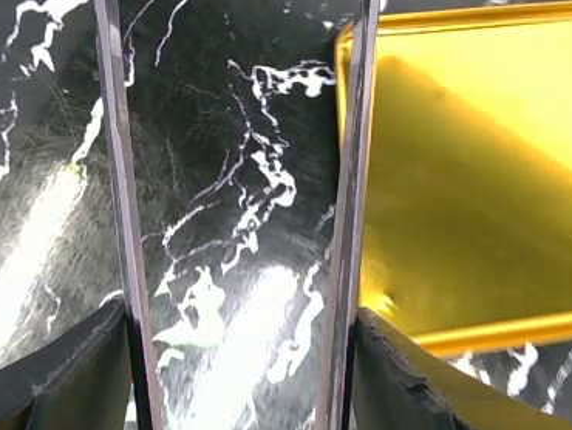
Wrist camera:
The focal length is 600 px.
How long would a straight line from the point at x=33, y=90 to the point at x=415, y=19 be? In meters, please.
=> roughly 0.193 m
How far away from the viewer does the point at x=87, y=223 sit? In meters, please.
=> roughly 0.296 m
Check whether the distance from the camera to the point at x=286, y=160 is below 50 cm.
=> yes
